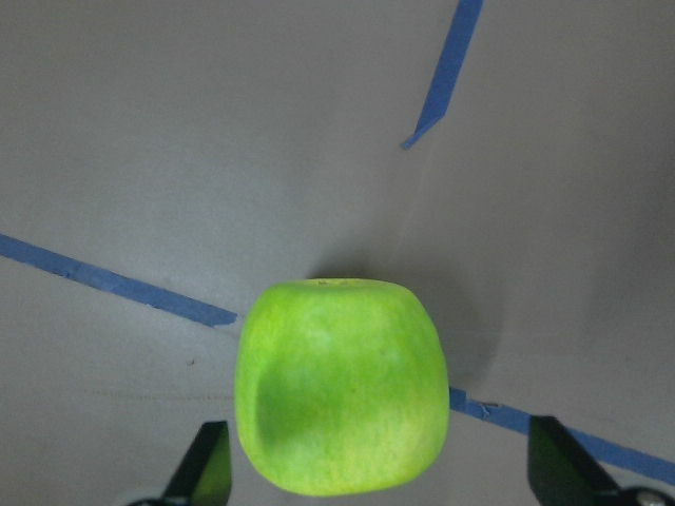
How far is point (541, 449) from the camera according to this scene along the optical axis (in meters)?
0.135

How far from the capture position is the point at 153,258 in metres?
0.229

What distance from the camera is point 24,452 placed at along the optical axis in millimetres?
245

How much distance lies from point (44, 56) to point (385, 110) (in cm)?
15.9

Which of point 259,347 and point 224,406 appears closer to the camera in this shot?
point 259,347

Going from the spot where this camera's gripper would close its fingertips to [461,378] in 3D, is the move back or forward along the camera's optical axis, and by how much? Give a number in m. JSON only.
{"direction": "forward", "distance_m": 0.059}

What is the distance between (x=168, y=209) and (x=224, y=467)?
128 millimetres

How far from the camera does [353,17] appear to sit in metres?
0.211

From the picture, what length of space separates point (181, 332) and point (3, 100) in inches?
5.43

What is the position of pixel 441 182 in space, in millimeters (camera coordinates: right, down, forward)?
(44, -30, 213)

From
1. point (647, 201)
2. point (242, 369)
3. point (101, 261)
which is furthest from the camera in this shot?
point (101, 261)

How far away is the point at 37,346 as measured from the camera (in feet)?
0.783

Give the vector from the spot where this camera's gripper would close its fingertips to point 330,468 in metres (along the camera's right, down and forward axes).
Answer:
(-0.015, 0.011, -0.005)

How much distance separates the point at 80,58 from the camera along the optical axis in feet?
0.735

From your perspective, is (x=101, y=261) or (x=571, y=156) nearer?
(x=571, y=156)

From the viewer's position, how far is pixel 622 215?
0.207 m

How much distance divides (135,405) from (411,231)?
15.6 centimetres

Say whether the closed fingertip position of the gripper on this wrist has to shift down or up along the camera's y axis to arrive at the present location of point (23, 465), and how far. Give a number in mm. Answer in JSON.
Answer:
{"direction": "down", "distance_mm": 50}

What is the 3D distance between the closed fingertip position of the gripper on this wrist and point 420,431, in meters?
0.015

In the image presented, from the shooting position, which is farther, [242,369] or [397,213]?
[397,213]

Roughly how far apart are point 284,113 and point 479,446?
17.3 centimetres

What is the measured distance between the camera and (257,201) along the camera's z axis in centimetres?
22.2

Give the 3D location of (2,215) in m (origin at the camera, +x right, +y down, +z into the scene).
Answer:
(-0.162, -0.018, 0.235)

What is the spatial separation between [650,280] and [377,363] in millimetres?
132

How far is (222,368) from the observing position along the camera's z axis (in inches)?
9.07

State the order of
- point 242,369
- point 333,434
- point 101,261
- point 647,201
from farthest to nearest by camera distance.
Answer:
point 101,261, point 647,201, point 242,369, point 333,434

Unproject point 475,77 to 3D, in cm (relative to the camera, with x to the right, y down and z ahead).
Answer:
(5.7, -7.4, 20.8)
